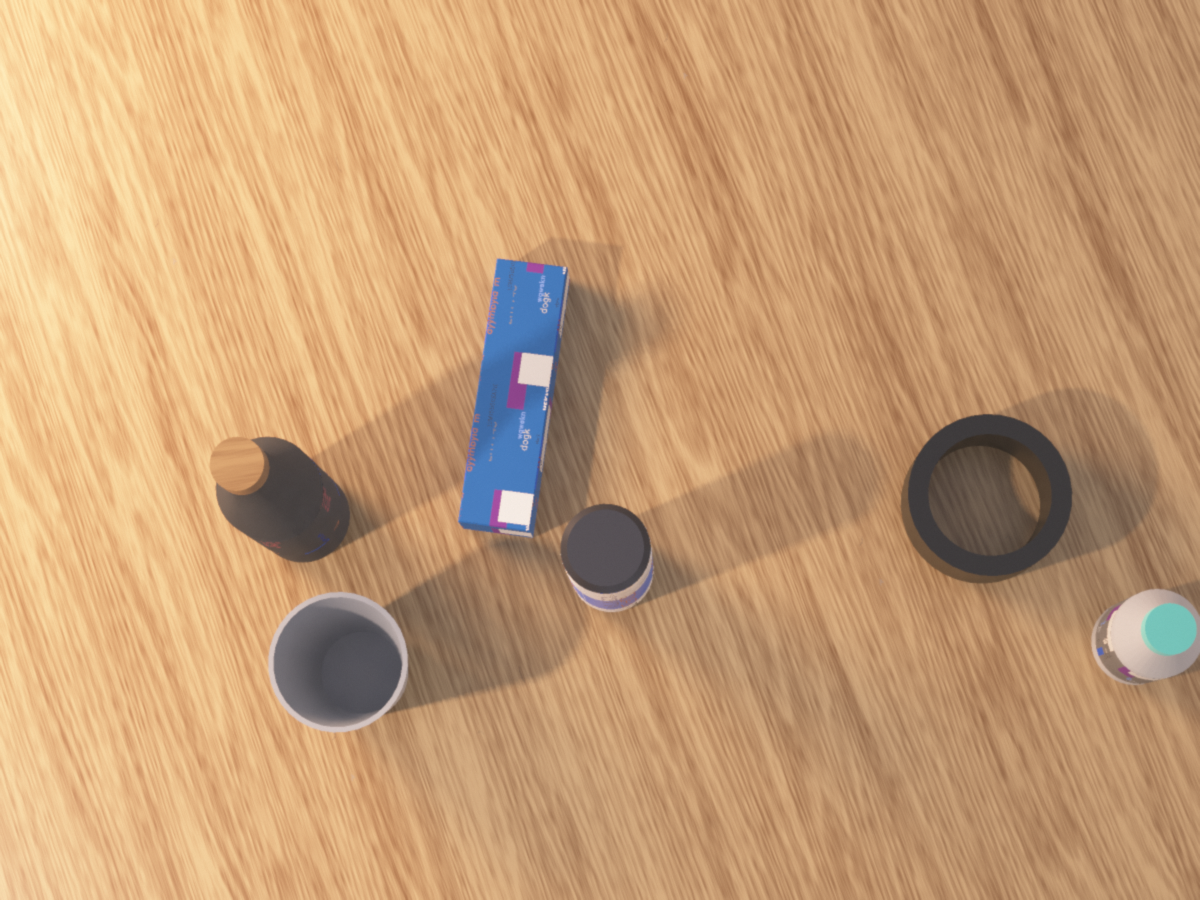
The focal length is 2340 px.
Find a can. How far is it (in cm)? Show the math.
Location: (608, 557)
Opposite edges: (563, 563), (651, 552)
Span in pixels = sqrt((651 - 563)^2 + (563 - 552)^2) = 89 px
True span ≈ 5.1 cm
Depth = focal length * true span / span in pixels = 2340 * 5.1 / 89 = 134.1 cm
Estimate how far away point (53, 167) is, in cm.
155.1
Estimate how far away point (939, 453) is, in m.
1.454
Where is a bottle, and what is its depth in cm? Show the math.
Location: (279, 497)
Opposite edges: (242, 532), (311, 460)
Span in pixels = sqrt((311 - 242)^2 + (532 - 460)^2) = 100 px
True span ≈ 5.8 cm
Depth = focal length * true span / span in pixels = 2340 * 5.8 / 100 = 135.7 cm
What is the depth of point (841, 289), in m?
1.521
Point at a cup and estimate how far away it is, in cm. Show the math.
Location: (338, 662)
Opposite edges: (338, 592), (338, 731)
Span in pixels = 731 - 592 = 139 px
True span ≈ 8.3 cm
Depth = focal length * true span / span in pixels = 2340 * 8.3 / 139 = 139.7 cm
